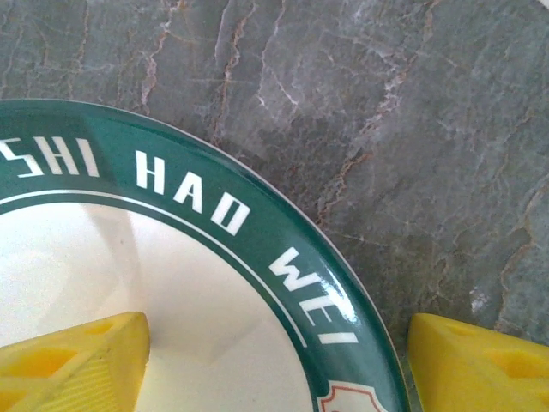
[request] From where the fingers are now, what move reaches the green-rimmed plate @ 214,214? Give all three directions.
1: 1.6 centimetres to the left, then 3.5 centimetres up, then 0.3 centimetres forward
2: 1.6 centimetres to the left, then 3.5 centimetres down, then 0.3 centimetres forward
[reply] 1
